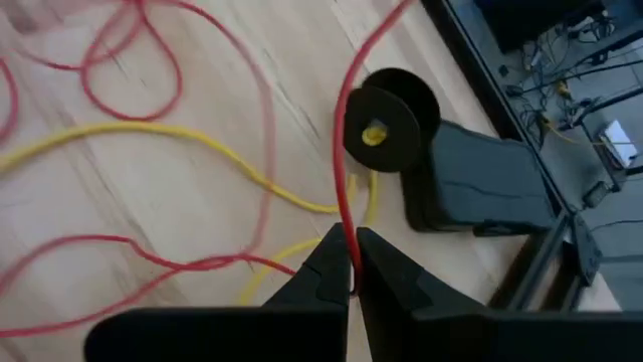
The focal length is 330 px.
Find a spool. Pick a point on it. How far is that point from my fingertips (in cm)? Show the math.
Where the fingertips would meet: at (355, 237), depth ≈ 10.9 cm
Spool: at (392, 121), depth ≈ 21.8 cm
Ahead = object depth - fingertip depth = 21.8 - 10.9 = 10.9 cm
Right of the fingertips ≈ 3.6 cm
Down from the fingertips ≈ -6.0 cm
Distance = √(ahead² + right² + down²) = √(10.9² + 3.6² + (-6.0)²) = 13.0 cm
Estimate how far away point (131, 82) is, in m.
0.19
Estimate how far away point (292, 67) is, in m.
0.25
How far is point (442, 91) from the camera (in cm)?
34.2
